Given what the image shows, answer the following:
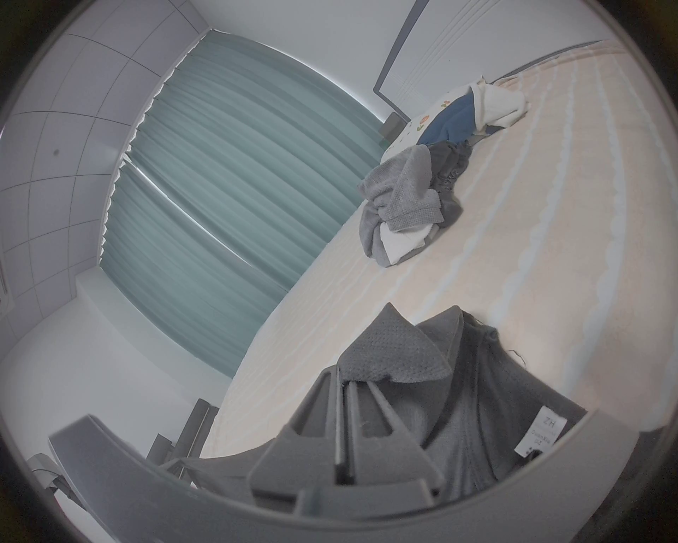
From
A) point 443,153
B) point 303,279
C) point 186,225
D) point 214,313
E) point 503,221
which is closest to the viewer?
point 503,221

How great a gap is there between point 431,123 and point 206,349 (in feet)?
8.996

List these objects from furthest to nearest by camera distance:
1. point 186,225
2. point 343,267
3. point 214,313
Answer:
point 214,313 > point 186,225 > point 343,267

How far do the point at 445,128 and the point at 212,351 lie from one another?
2.716 meters

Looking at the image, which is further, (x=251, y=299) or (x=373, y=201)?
(x=251, y=299)

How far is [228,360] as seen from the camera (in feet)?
6.392

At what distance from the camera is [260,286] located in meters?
1.659

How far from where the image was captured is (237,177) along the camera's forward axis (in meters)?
1.317

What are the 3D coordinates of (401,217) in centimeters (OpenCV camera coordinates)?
(9.4, -8.0, 25.7)

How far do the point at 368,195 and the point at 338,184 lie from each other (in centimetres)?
121.9

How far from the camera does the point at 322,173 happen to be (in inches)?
54.31

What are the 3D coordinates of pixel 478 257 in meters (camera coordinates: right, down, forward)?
(0.154, -0.016, 0.172)

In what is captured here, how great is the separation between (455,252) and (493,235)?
0.171 ft

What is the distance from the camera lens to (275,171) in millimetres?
1337

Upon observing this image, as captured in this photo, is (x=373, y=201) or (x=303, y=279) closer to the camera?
(x=373, y=201)

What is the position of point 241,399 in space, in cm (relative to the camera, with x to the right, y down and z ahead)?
(-37.2, 48.6, 56.2)

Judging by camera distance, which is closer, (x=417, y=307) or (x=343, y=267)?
(x=417, y=307)

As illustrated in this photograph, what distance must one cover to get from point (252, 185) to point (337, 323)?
1473mm

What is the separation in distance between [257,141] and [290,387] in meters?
1.679

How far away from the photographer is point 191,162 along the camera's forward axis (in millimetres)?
1211

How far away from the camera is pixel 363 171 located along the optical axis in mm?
1403

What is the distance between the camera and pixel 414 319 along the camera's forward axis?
0.658 feet

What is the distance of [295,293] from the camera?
1045 millimetres
